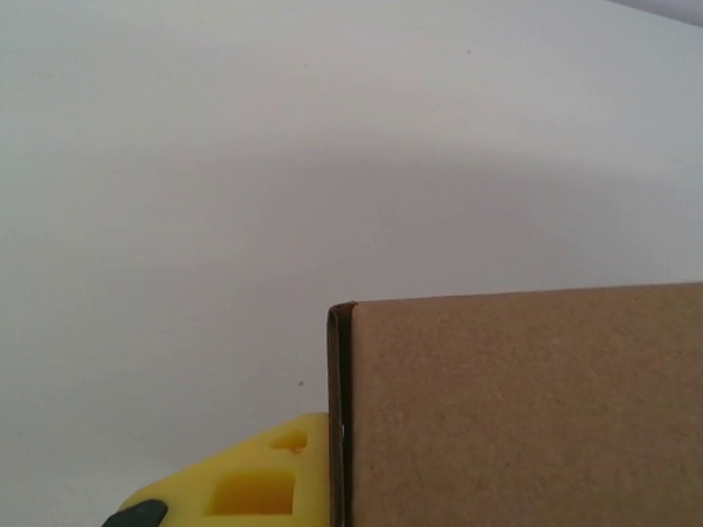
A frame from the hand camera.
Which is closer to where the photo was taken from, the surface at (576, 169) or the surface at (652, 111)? the surface at (576, 169)
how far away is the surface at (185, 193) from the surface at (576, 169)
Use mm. 225 millimeters
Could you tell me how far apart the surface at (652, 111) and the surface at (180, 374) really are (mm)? 356 millimeters
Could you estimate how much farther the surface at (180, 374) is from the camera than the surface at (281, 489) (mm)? 122 millimeters
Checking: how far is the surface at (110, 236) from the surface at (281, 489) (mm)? 168 millimeters
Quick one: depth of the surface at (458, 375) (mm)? 78 millimeters
